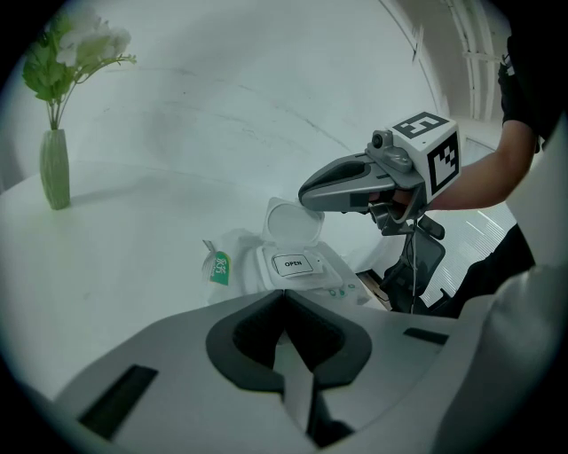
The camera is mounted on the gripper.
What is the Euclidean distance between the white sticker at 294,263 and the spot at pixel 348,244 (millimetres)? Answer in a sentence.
It's about 1155 millimetres.
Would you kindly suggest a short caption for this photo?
A gripper's view of a white tabletop
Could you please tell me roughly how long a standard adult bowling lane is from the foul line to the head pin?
A standard bowling lane is 60 feet, or about 18.3 metres, from the foul line to the head pin.
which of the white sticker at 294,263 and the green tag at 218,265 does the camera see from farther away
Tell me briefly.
The white sticker, by depth.
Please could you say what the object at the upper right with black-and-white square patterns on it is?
It is a white cube with black-and-white markers, mounted on a grey hand-held gripper.
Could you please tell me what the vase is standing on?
The vase is standing on a white table.
